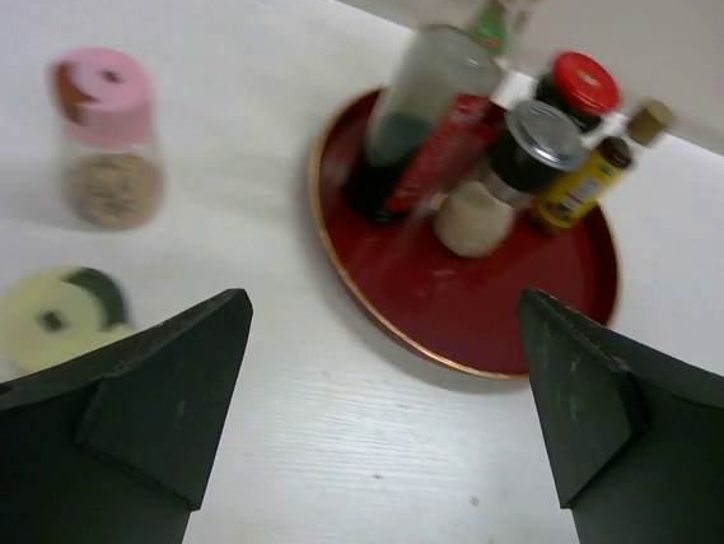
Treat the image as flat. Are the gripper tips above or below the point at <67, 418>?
Above.
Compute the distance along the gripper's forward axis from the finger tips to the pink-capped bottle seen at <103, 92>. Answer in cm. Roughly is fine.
About 14 centimetres.
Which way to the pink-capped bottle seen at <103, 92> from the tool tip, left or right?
Left.
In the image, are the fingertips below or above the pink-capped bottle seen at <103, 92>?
Below.
